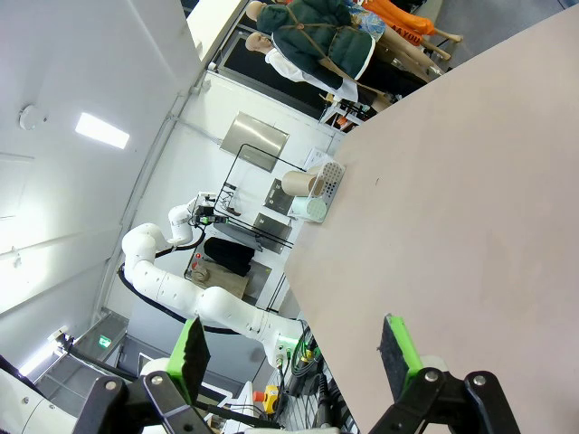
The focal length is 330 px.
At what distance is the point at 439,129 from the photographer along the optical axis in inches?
20.02

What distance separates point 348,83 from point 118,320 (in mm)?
3977

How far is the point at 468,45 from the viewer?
6.896ft

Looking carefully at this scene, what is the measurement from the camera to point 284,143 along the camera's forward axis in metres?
4.124

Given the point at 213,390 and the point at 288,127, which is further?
the point at 288,127

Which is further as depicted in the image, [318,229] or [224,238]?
[224,238]

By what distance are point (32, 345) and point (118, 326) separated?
1.673 m

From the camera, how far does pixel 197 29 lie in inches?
142.27

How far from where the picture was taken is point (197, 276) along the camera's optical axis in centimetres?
392.9

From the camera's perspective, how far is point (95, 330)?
149.09 inches

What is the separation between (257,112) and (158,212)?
70.46 inches

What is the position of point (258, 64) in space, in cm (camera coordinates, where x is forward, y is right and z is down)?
(399.2, -43.7, -218.5)

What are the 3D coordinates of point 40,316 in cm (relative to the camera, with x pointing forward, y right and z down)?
(235.3, -232.3, 80.8)

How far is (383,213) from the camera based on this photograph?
23.82 inches

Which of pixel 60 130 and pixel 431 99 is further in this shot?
pixel 60 130

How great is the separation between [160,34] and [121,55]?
0.554 metres

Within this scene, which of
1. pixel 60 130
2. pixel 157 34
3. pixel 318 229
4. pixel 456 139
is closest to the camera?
pixel 456 139

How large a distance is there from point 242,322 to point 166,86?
3.031 m

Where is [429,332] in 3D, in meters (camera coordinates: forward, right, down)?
(0.339, 0.156, 0.116)

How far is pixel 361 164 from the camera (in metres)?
0.864

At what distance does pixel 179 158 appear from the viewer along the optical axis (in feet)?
13.015

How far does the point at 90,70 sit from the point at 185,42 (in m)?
1.477

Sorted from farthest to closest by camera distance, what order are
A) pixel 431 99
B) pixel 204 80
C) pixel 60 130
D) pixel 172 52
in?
pixel 204 80, pixel 172 52, pixel 60 130, pixel 431 99
